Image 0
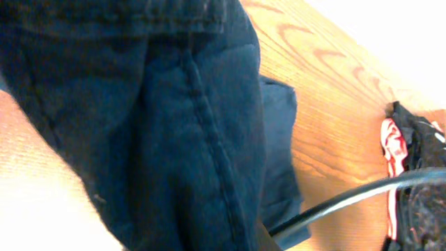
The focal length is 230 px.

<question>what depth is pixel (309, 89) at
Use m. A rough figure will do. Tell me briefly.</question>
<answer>Pixel (309, 89) sits 0.44 m from the camera.</answer>
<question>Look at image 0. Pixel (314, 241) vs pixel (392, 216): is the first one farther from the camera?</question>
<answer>No</answer>
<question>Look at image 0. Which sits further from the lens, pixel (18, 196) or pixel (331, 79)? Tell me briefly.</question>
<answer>Given pixel (331, 79) and pixel (18, 196), the farther one from the lens is pixel (331, 79).</answer>
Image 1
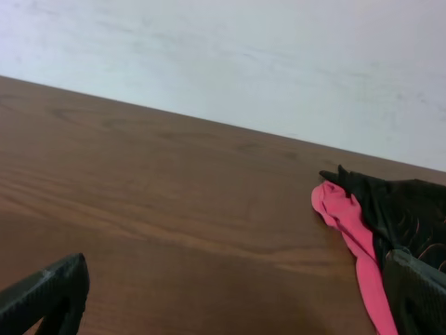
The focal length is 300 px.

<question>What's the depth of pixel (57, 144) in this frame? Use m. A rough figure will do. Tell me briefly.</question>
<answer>The distance from the camera to pixel (57, 144) is 0.45 m.</answer>
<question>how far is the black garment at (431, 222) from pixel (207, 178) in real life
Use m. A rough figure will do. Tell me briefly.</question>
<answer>The vector from pixel (207, 178) to the black garment at (431, 222) has a length of 0.30 m.</answer>
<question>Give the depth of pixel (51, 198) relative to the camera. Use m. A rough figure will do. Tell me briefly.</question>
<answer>The range from the camera to pixel (51, 198) is 0.35 m.</answer>
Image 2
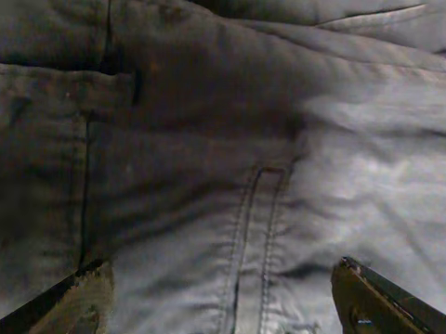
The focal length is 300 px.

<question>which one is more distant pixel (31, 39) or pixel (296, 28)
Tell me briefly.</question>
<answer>Of the two, pixel (31, 39) and pixel (296, 28), the farther is pixel (296, 28).</answer>
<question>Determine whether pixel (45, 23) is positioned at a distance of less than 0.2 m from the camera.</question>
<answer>Yes</answer>
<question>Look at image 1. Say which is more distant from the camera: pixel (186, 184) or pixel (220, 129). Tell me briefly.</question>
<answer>Of pixel (186, 184) and pixel (220, 129), the one with the larger depth is pixel (220, 129).</answer>
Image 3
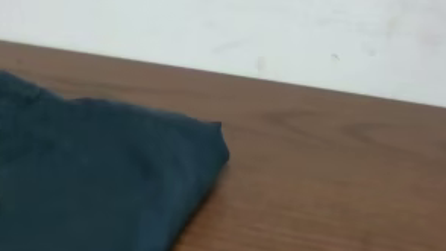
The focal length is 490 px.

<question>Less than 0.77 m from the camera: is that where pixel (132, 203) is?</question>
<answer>Yes</answer>
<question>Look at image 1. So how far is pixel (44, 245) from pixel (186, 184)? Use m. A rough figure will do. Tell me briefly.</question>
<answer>The distance separating pixel (44, 245) and pixel (186, 184) is roughly 0.18 m.</answer>
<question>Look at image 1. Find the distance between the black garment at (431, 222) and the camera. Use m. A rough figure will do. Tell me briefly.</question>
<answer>The distance between the lens and the black garment at (431, 222) is 0.38 m.</answer>
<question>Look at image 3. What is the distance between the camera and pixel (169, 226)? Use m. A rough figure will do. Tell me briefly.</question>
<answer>Looking through the camera, pixel (169, 226) is about 0.33 m away.</answer>
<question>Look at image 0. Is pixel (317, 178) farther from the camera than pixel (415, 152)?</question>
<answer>No</answer>
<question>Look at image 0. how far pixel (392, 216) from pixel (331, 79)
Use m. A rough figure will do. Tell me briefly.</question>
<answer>The distance from pixel (392, 216) to pixel (331, 79) is 0.36 m.</answer>
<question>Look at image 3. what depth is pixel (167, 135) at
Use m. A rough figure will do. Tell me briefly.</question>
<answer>The distance between the lens and pixel (167, 135) is 0.39 m.</answer>
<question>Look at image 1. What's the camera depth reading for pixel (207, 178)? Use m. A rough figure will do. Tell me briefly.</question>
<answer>The range from the camera to pixel (207, 178) is 0.44 m.</answer>
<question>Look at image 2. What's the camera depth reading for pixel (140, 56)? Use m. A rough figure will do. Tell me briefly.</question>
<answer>The depth of pixel (140, 56) is 0.13 m.</answer>
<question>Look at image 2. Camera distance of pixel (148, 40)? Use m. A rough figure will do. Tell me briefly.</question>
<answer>The camera sees pixel (148, 40) at a depth of 0.13 m.</answer>
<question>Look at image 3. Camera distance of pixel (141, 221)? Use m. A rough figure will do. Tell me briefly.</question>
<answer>Pixel (141, 221) is at a depth of 0.33 m.</answer>
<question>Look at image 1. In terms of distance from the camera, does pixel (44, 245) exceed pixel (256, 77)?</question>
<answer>No</answer>
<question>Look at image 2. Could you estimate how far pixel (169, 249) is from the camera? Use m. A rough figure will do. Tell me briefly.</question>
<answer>The distance from the camera to pixel (169, 249) is 0.14 m.</answer>
